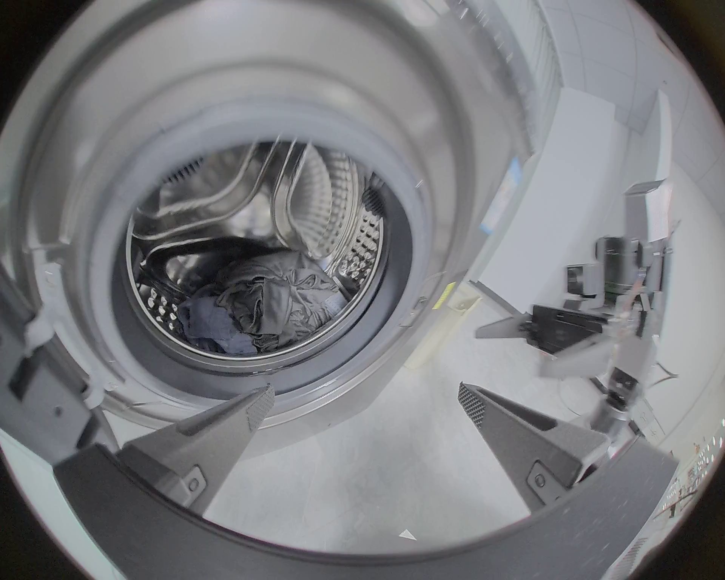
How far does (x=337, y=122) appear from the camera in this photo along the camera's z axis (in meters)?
0.09

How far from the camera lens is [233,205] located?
29.9 cm

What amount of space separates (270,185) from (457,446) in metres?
0.94

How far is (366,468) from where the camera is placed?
42.7cm

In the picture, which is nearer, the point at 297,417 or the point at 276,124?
the point at 276,124

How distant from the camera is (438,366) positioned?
2.881ft

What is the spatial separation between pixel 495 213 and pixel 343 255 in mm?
343

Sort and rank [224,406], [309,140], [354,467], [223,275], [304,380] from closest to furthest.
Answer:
[224,406] < [309,140] < [304,380] < [223,275] < [354,467]

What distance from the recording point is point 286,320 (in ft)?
1.08

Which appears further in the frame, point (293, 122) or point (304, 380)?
point (304, 380)

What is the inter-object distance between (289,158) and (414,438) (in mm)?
834

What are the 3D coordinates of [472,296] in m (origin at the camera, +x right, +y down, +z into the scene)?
(0.535, 0.036, 0.862)

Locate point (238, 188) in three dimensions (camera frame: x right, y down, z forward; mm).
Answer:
(-216, -177, 287)

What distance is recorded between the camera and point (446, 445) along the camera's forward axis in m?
0.54

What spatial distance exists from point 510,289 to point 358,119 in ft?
8.53

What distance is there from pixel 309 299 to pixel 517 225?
241.3 centimetres

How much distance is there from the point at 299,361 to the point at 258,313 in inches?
4.07

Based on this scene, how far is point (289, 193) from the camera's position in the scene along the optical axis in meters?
0.35

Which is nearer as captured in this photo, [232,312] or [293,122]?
[293,122]

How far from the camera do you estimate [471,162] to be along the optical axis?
0.16 metres

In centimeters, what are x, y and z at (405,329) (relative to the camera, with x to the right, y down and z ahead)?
(7.5, 6.8, 32.2)

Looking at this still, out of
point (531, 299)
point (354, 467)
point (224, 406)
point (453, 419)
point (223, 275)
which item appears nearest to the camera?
point (224, 406)

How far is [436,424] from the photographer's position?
60.8 cm
